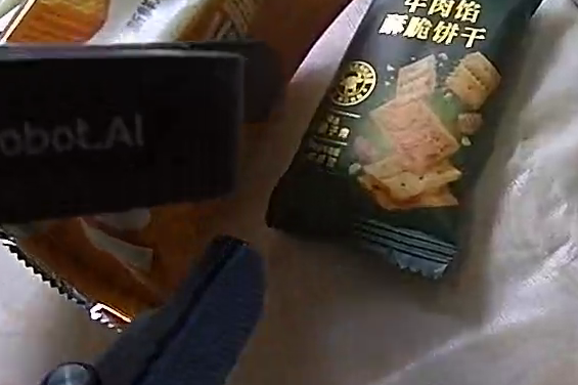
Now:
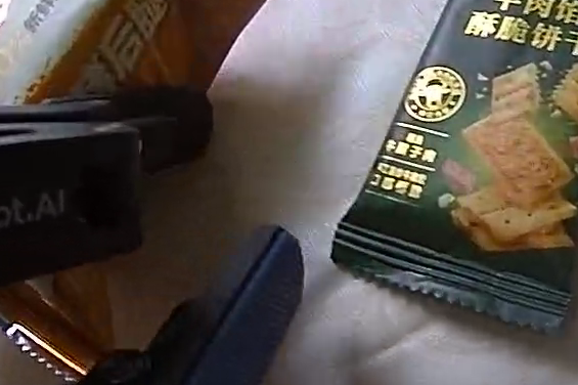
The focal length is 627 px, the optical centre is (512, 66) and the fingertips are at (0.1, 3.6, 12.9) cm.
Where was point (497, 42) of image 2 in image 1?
[405, 39]
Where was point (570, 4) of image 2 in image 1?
[467, 5]
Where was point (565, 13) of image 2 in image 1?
[462, 13]
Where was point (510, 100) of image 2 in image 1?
[412, 86]
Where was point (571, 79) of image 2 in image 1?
[463, 67]
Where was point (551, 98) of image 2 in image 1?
[445, 83]
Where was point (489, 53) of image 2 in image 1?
[397, 48]
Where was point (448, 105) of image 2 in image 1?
[361, 92]
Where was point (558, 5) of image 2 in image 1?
[457, 6]
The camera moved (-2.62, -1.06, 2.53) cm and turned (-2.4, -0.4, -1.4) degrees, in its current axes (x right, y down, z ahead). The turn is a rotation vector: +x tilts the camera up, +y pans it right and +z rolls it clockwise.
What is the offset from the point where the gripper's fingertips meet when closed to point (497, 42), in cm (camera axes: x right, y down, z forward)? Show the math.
In image 1: (405, 39)
Lens distortion: small
Corrected for the turn = (405, 39) rotated by (2.4, 0.4, 1.4) degrees = (410, 10)
Parallax in x = 410 - 497 = -87 px
Pixels from centre = 410 - 512 = -102 px
Depth = (focal length * move right - pixels from centre * move ahead) / parallax = (627 * (-2.62) - (-102) * 2.53) / (-87) = (-1642.74 - (-258.06)) / (-87) = -1384.68 / (-87) = 15.9 cm
Right of the camera = (x - centre x) * depth / focal length = (497 - 512) * 15.9 / 627 = -0.4 cm
Down from the camera = (y - centre y) * depth / focal length = (42 - 66) * 15.9 / 627 = -0.6 cm
From the fingertips = (right, down, depth) - fingertips = (-0.4, -0.6, 15.9) - (0.1, 3.6, 12.9) = (-0.5, -4.2, 3.0) cm
If I closed now, would that point be between the fingertips? no
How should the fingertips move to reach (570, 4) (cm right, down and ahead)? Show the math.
In image 1: (467, 5)
Lens distortion: small
Corrected for the turn = (467, 5) rotated by (2.4, 0.4, 1.4) degrees = (473, -23)
Parallax in x = 473 - 570 = -97 px
Pixels from centre = 473 - 512 = -39 px
Depth = (focal length * move right - pixels from centre * move ahead) / parallax = (627 * (-2.62) - (-39) * 2.53) / (-97) = (-1642.74 - (-98.67)) / (-97) = -1544.07 / (-97) = 15.9 cm
Right of the camera = (x - centre x) * depth / focal length = (570 - 512) * 15.9 / 627 = 1.5 cm
Down from the camera = (y - centre y) * depth / focal length = (4 - 66) * 15.9 / 627 = -1.6 cm
From the fingertips = (right, down, depth) - fingertips = (1.5, -1.6, 15.9) - (0.1, 3.6, 12.9) = (1.4, -5.2, 3.0) cm
If I closed now, would that point be between the fingertips? no
